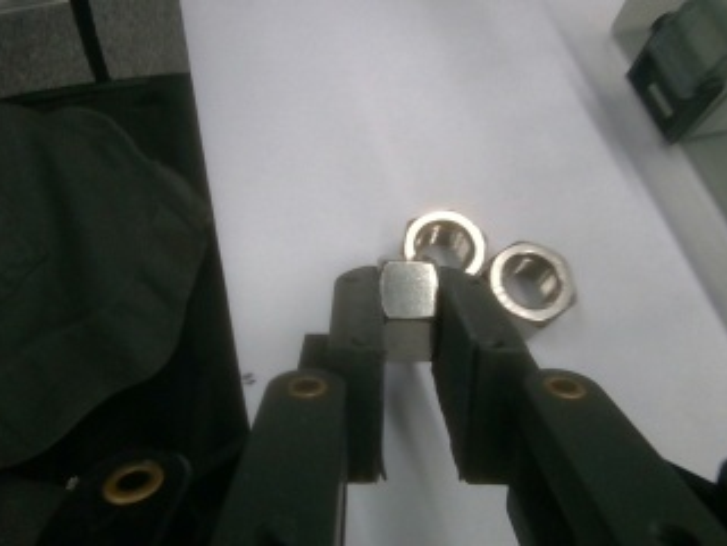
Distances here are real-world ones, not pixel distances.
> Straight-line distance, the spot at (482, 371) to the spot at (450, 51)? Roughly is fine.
127 mm
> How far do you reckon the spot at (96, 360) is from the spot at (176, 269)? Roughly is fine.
46 mm
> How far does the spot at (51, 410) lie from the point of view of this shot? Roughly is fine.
179 mm
